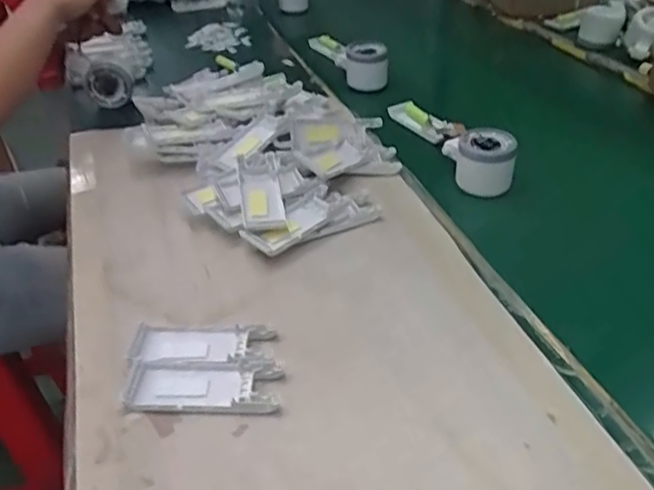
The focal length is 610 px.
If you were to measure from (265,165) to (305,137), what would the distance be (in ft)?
0.233

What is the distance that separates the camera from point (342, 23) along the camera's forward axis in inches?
50.18

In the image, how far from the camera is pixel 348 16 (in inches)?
50.30

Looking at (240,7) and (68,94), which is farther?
(240,7)

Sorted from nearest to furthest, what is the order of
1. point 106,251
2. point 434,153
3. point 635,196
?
point 106,251, point 434,153, point 635,196

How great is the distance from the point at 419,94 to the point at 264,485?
1.042 metres

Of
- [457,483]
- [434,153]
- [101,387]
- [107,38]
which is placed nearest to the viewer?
[457,483]

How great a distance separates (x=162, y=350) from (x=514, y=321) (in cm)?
26.5

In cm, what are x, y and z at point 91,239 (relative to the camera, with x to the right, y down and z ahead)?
(-20.9, -0.4, 54.6)

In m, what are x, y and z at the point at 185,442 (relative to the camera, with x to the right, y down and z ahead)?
(-0.091, 0.126, 0.394)

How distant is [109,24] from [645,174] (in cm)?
74.8

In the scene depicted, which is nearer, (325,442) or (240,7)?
(325,442)

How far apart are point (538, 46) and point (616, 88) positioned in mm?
206

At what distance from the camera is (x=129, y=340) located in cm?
45.4

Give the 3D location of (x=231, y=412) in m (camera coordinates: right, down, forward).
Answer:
(-0.063, 0.111, 0.406)

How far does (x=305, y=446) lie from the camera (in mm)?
382

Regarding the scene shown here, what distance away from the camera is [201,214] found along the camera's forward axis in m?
0.575

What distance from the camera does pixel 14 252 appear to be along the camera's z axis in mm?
876

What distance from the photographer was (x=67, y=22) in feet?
2.619

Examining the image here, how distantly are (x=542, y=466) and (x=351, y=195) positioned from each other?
0.315 m

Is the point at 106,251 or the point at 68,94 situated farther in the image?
the point at 68,94

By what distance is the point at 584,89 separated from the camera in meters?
0.905

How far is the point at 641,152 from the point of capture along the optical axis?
80.3 cm
